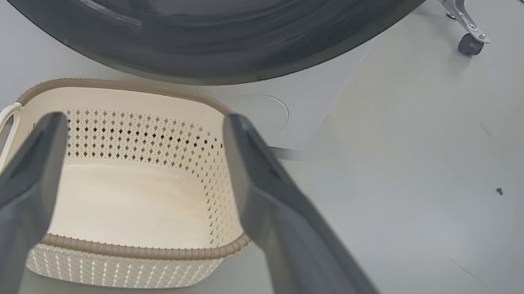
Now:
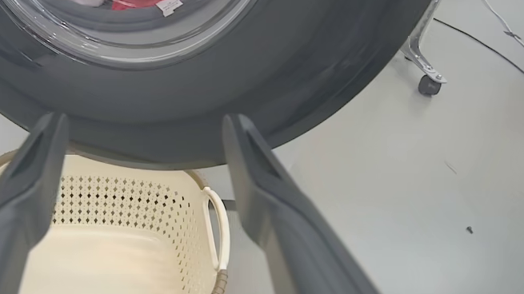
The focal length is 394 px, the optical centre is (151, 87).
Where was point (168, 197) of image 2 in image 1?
[200, 137]
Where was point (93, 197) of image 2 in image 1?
[125, 132]
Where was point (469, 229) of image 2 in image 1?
[498, 190]
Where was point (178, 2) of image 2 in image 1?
out of view
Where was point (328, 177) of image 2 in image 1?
[358, 130]
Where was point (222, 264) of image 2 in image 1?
hidden
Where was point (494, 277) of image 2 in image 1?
[519, 237]
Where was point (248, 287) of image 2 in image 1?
hidden
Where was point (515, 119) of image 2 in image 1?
out of view
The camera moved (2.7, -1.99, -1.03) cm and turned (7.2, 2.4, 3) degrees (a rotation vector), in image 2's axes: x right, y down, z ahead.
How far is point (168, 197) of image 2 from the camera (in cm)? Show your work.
Same point in image 1: (200, 137)
Lens distortion: small
Corrected for the turn = (200, 137) rotated by (-7.2, -2.4, -3) degrees = (188, 186)
Parallax in x = 188 - 168 = 20 px
Pixels from centre = 188 - 151 = 37 px
Depth = (focal length * move right - pixels from centre * move ahead) / parallax = (394 * 2.7 - 37 * (-1.03)) / 20 = (1063.8 - (-38.11)) / 20 = 1101.91 / 20 = 55.1 cm
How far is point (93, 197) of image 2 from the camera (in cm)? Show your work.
Same point in image 1: (125, 132)
Lens distortion: small
Corrected for the turn = (125, 132) rotated by (-7.2, -2.4, -3) degrees = (111, 185)
Parallax in x = 111 - 93 = 18 px
Pixels from centre = 111 - 151 = -40 px
Depth = (focal length * move right - pixels from centre * move ahead) / parallax = (394 * 2.7 - (-40) * (-1.03)) / 18 = (1063.8 - 41.2) / 18 = 1022.6 / 18 = 56.8 cm
